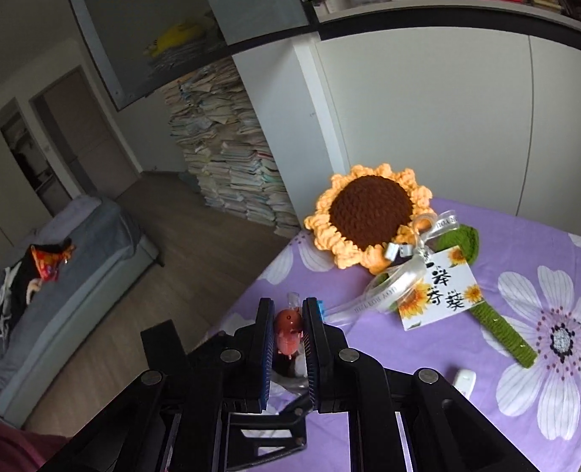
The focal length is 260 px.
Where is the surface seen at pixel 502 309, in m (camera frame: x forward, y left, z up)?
(0.247, -0.277, -0.095)

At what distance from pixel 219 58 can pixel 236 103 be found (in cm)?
55.5

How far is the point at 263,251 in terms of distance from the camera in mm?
1289

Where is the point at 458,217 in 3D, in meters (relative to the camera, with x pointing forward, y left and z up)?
(0.380, -0.287, 0.032)

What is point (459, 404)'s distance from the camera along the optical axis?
0.050 m

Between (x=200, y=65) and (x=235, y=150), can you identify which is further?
(x=235, y=150)

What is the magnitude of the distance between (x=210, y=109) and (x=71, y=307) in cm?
128.1

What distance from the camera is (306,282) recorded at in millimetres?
398

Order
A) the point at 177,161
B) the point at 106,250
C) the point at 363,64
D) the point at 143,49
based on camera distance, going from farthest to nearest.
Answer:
the point at 177,161, the point at 106,250, the point at 363,64, the point at 143,49

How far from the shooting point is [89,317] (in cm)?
111.7

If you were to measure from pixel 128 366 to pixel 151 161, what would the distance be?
2.659 metres

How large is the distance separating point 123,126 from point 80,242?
2.409 metres

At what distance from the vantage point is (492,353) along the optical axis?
217 mm

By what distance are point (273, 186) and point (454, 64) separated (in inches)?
35.31

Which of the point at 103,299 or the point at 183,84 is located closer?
the point at 183,84

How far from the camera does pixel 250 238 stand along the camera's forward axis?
54.66 inches

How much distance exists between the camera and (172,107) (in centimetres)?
120.0

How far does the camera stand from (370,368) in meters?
0.071

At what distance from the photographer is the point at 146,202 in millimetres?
2400

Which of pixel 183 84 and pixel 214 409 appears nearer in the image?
pixel 214 409

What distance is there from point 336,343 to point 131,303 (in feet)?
5.167

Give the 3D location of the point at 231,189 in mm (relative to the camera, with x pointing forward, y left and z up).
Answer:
(1428, 331, 259)

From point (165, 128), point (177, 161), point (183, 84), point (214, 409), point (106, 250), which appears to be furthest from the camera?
point (177, 161)
